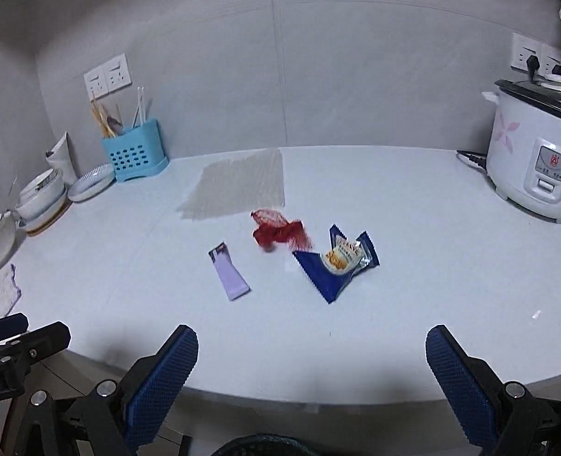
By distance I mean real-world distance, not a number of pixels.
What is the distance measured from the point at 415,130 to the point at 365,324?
1.595ft

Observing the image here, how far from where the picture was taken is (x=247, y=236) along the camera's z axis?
41.1cm

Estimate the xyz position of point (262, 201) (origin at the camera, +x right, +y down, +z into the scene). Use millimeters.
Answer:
(-30, -45, 477)

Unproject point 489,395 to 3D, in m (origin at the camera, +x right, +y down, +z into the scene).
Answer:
(0.057, 0.046, 0.053)

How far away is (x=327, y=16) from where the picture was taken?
1.468 feet

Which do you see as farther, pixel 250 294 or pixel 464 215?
pixel 464 215

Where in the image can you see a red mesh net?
[280,232]

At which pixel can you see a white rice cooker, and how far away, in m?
(547, 153), 0.272 m

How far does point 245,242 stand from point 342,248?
0.154 metres

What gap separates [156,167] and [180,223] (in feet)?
0.926

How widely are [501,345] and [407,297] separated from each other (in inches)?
4.85

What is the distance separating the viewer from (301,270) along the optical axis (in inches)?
13.44

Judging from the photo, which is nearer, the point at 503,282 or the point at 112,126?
the point at 503,282

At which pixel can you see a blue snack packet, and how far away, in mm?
(338,262), 294 mm

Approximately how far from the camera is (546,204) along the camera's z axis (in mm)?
312

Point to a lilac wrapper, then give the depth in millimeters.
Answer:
(229, 271), 355 millimeters

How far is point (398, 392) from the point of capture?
0.671ft

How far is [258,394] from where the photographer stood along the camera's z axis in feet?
0.743

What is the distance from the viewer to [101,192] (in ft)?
2.201

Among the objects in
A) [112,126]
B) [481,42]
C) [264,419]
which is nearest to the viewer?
[264,419]

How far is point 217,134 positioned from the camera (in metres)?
0.661
